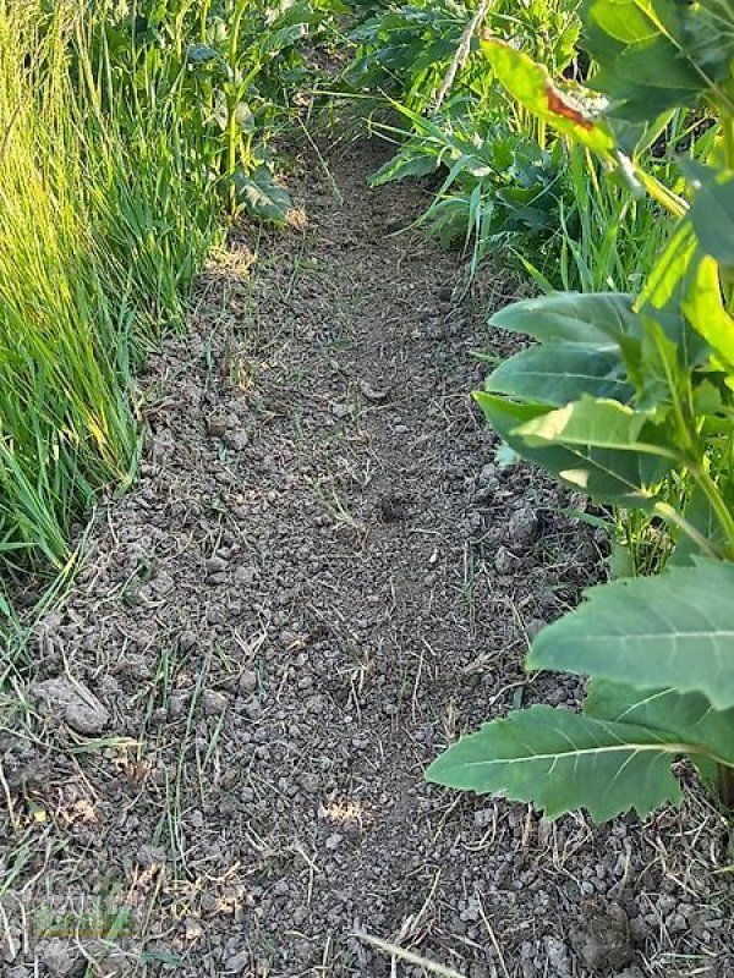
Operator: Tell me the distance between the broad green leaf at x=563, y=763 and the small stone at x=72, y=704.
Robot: It comes to 1.6 ft.
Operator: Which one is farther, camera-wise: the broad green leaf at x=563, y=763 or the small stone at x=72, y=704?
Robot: The small stone is deeper.
